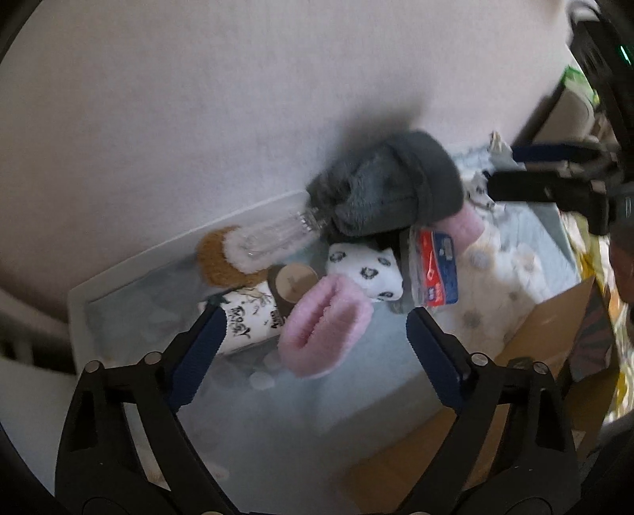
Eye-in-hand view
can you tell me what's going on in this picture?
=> a dark two-fingered gripper is held over a pale plastic bin holding a brush, rolled-up fuzzy fabric items, small patterned bundles and a red and blue packet, with a cardboard box to the right.
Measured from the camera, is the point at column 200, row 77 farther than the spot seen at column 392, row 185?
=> No.
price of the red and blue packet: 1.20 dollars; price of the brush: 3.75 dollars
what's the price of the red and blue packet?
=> 1.20 dollars
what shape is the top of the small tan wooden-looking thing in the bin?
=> round
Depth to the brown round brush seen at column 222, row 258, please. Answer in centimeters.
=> 17.9 cm.
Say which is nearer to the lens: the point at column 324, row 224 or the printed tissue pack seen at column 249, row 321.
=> The printed tissue pack seen at column 249, row 321.
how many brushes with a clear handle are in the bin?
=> just one
